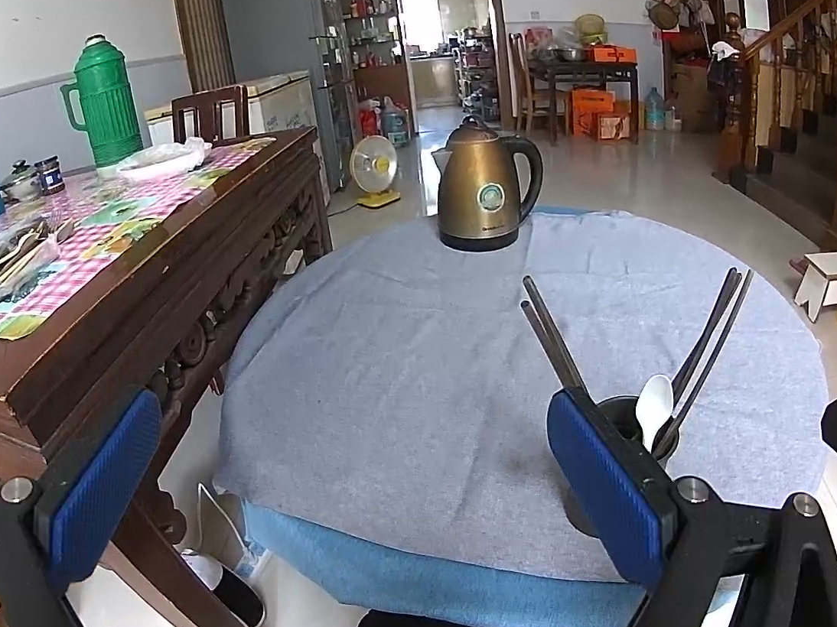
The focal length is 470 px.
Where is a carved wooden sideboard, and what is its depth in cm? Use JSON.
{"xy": [161, 317], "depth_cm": 49.5}
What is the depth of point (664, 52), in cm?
386.4
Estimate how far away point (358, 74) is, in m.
4.428
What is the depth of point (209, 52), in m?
2.693
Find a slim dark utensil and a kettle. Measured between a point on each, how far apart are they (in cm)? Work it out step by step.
Slim dark utensil: pixel (680, 382), depth ≈ 28.2 cm
Kettle: pixel (480, 206), depth ≈ 78.7 cm
Difference in the image plane ≈ 18.3 cm
Depth difference = 78.7 − 28.2 = 50.5 cm
Distance = √(difference in the image plane² + depth difference²) = √(18.3² + 50.5²) = 53.7 cm
